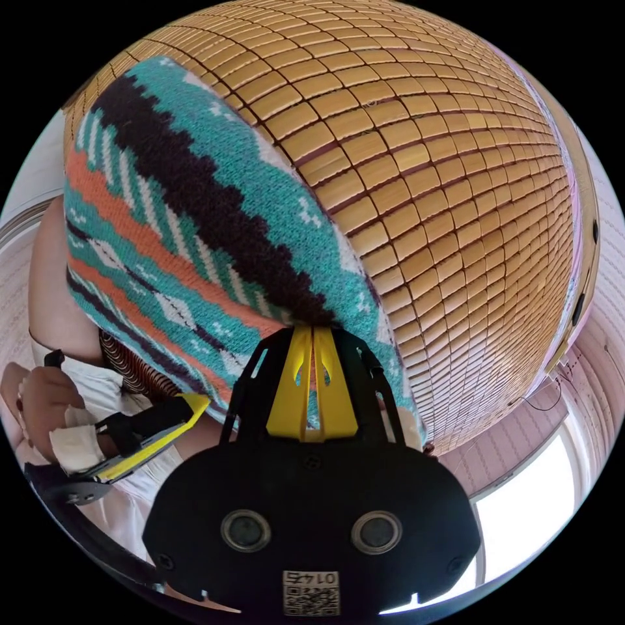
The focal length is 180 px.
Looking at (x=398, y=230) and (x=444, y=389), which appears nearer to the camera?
(x=398, y=230)

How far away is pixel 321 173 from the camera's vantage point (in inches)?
4.85

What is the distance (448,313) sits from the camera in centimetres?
20.3

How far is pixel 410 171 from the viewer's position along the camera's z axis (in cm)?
12.3

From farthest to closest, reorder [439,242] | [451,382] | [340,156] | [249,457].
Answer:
1. [451,382]
2. [439,242]
3. [340,156]
4. [249,457]

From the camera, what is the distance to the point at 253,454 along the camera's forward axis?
4.5 cm

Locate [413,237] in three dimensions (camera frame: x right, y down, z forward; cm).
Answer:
(10.0, -7.9, 15.5)

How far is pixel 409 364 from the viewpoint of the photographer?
9.35 inches

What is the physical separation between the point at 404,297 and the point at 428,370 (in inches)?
5.76

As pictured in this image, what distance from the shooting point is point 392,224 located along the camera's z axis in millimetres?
148

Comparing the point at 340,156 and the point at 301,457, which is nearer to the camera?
the point at 301,457

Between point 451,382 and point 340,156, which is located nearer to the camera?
point 340,156

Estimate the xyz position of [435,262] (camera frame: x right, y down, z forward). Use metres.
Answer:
(0.133, -0.060, 0.168)

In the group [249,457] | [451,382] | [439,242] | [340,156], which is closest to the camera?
[249,457]

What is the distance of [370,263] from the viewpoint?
167mm

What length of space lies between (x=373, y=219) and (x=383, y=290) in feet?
0.238

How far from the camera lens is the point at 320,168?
12.1cm

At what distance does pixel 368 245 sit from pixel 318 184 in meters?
0.070

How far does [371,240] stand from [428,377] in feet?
0.778

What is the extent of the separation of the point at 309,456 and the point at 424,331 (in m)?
0.222

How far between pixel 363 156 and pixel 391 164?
27 mm

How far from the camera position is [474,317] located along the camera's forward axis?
0.676 feet

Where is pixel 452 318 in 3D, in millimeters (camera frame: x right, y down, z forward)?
(188, 1, 205)
